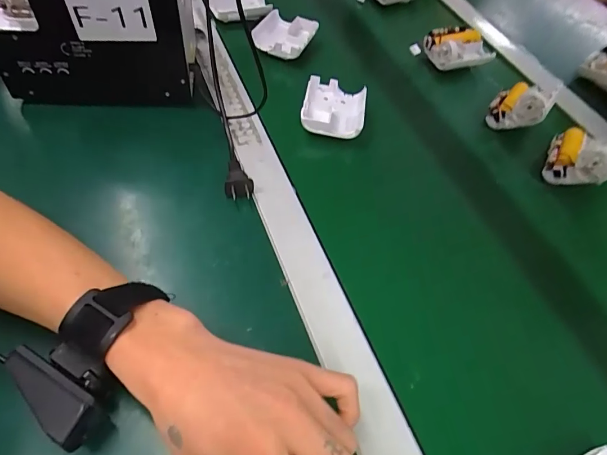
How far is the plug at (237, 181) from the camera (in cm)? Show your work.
Edge pixels: (235, 158), (235, 199)
Physical size ≈ 4.1 cm
Apparent size = 199 - 158 = 41 px
Focal length ≈ 410 px
Distance from the camera = focal length · physical size / apparent size = 410 · 4.1 / 41 = 41.0 cm
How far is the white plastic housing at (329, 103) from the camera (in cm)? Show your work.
Edge pixels: (303, 101), (365, 113)
Physical size ≈ 7.4 cm
Apparent size = √((365 - 303)² + (113 - 101)²) = 63 px
Distance from the camera = focal length · physical size / apparent size = 410 · 7.4 / 63 = 48.2 cm
